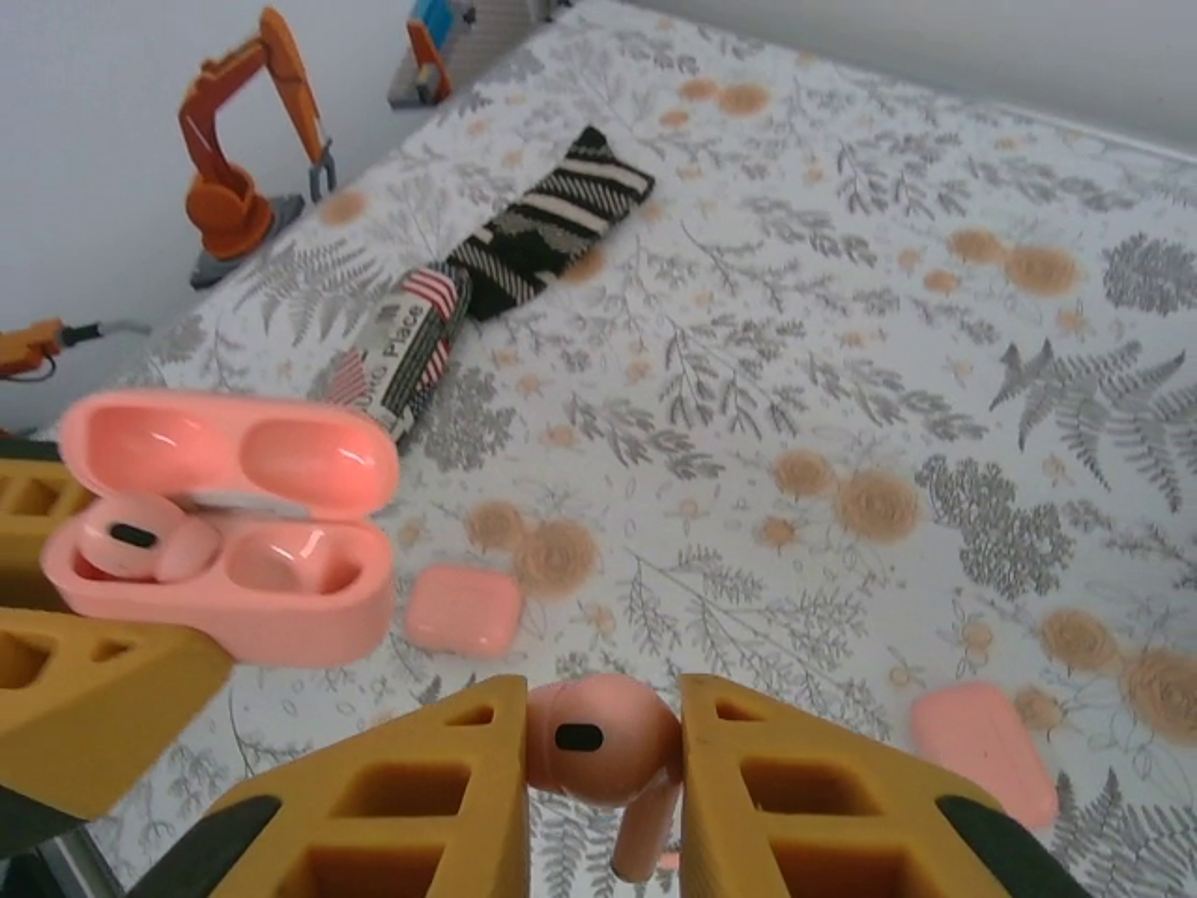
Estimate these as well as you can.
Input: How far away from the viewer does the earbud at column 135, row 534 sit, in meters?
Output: About 0.126 m from the camera.
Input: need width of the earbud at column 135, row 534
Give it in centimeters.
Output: 1.5 cm, roughly.
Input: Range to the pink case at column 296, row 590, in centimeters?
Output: Roughly 13.8 cm from the viewpoint.
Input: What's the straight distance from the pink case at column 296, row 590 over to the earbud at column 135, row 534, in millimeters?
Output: Somewhere around 29 mm.
